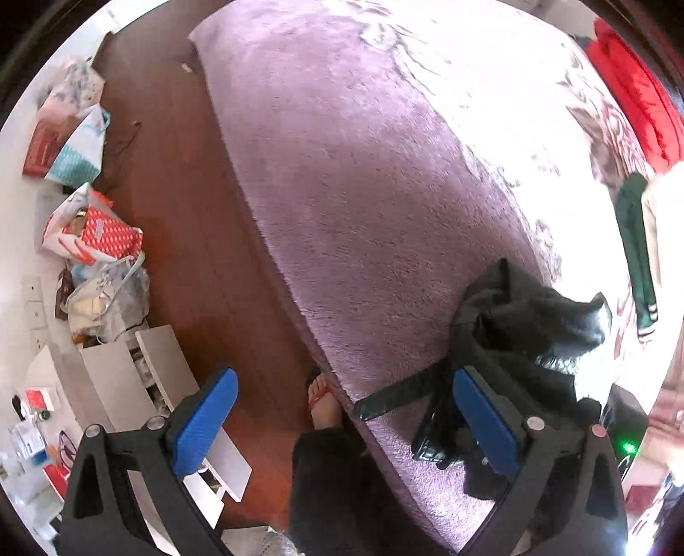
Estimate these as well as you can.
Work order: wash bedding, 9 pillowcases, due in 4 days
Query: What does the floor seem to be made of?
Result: The floor seems to be made of reddish-brown wood or a wood-look material.
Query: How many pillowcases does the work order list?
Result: 9 pillowcases
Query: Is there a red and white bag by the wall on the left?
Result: Yes, there is.
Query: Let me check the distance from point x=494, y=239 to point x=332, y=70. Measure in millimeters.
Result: 340 millimeters
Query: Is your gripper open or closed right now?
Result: It's open.
